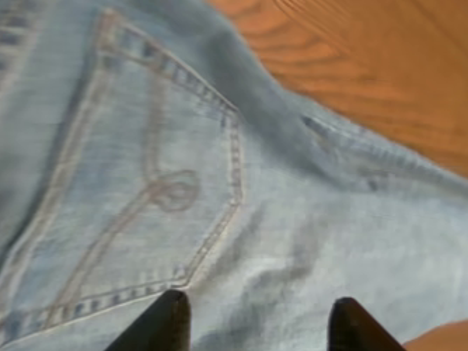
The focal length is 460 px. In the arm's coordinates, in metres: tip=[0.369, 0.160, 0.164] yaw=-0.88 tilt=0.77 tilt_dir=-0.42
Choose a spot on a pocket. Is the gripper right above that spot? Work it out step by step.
Pocket: pixel (140, 195)
Spot straight below the gripper: (29, 180)
Offset right in the image: about 0.060 m
Offset up in the image: about -0.017 m
Image right, in the arm's axes = (cos(yaw), sin(yaw)) = (cos(-0.88), sin(-0.88)) = (0.637, -0.771)
Image up, in the arm's axes = (-sin(yaw), cos(yaw)) = (0.771, 0.637)
Move = offset right * image right + offset up * image up = 0.060 * (0.637, -0.771) + (-0.017) * (0.771, 0.637) = (0.025, -0.057) m
Goal = tip + move = (0.369, 0.160) + (0.025, -0.057) = (0.394, 0.103) m
Distance to move = sqrt(0.025^2 + (-0.057)^2) = 0.062 m
Lined up (within 0.02 m)? 0.062 >= 0.02, so no
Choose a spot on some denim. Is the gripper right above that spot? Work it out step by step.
Denim: pixel (72, 160)
Spot straight below the gripper: (29, 180)
Offset right in the image: about 0.021 m
Offset up in the image: about 0.007 m
Image right, in the arm's axes = (cos(yaw), sin(yaw)) = (cos(-0.88), sin(-0.88)) = (0.637, -0.771)
Image up, in the arm's axes = (-sin(yaw), cos(yaw)) = (0.771, 0.637)
Move = offset right * image right + offset up * image up = 0.021 * (0.637, -0.771) + 0.007 * (0.771, 0.637) = (0.019, -0.012) m
Goal = tip + move = (0.369, 0.160) + (0.019, -0.012) = (0.388, 0.148) m
Distance to move = sqrt(0.019^2 + (-0.012)^2) = 0.022 m
Lined up (within 0.02 m)? 0.022 >= 0.02, so no
